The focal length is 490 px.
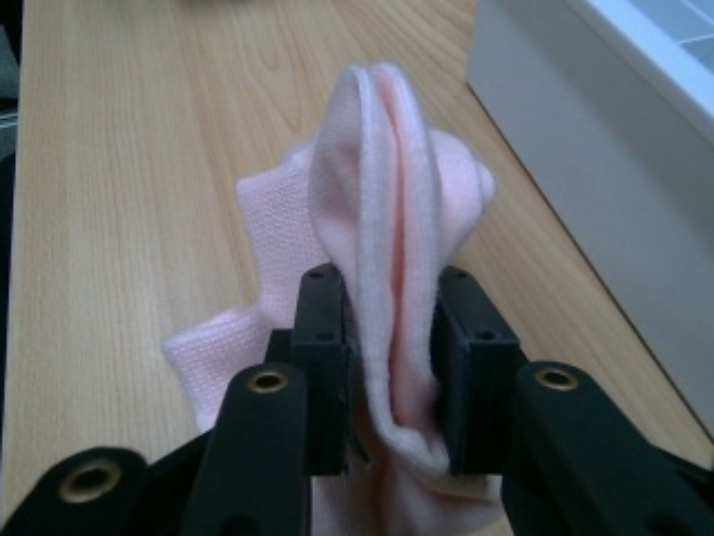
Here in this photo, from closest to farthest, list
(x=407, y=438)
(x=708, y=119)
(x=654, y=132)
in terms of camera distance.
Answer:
(x=407, y=438) < (x=708, y=119) < (x=654, y=132)

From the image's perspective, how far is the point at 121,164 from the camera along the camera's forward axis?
21.0 cm

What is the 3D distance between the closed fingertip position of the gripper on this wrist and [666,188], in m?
0.087

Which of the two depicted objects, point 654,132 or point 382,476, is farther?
point 654,132

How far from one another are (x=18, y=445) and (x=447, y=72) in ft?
0.771

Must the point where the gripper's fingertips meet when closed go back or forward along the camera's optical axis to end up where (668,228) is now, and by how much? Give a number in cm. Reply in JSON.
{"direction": "forward", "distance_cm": 2.6}

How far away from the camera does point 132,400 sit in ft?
0.506

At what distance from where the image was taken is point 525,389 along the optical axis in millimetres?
66

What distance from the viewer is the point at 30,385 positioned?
157 millimetres

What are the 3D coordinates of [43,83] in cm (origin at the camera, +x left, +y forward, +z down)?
(15.9, 24.1, -9.4)

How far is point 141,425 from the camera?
5.90 inches

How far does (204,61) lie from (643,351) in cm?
23.7

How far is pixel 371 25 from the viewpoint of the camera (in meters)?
0.266

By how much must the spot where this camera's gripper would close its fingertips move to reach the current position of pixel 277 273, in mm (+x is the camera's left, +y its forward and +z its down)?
(28, 19, -5)

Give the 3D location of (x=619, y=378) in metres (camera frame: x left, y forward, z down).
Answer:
(-0.085, 0.159, 0.036)

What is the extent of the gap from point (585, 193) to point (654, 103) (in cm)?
4.4

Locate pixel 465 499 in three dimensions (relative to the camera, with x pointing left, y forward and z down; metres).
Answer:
(-0.020, 0.088, 0.042)

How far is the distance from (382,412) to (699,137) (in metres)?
0.103

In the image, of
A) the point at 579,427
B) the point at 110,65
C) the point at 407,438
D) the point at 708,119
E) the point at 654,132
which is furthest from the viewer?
the point at 110,65

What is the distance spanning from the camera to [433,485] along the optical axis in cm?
8.4

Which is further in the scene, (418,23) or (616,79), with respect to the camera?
(418,23)

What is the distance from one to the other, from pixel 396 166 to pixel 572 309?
0.112m

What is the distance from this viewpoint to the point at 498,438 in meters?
0.077

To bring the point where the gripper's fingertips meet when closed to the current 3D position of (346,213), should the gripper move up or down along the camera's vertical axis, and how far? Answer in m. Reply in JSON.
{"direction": "up", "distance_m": 0.018}

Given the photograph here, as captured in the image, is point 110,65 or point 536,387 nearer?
point 536,387

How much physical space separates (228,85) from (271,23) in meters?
0.057

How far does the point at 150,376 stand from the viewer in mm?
158
